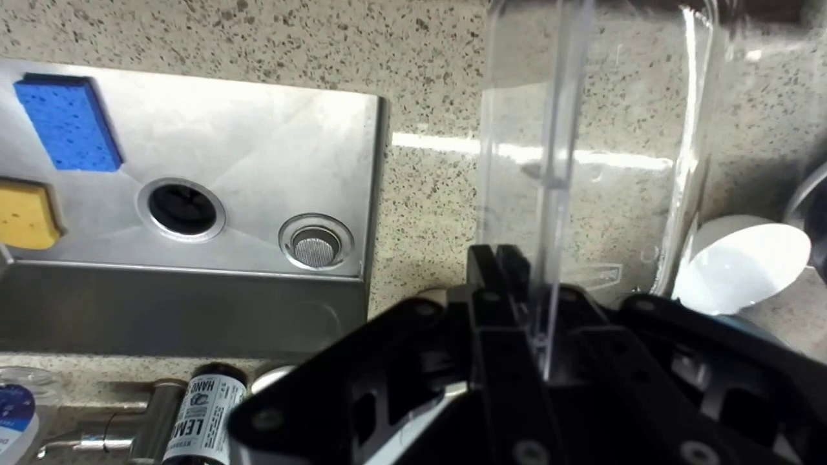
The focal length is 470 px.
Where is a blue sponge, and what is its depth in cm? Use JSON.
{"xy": [59, 99], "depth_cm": 52.5}
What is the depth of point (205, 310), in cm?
68.5
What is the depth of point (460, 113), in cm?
41.2
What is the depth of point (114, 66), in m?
0.367
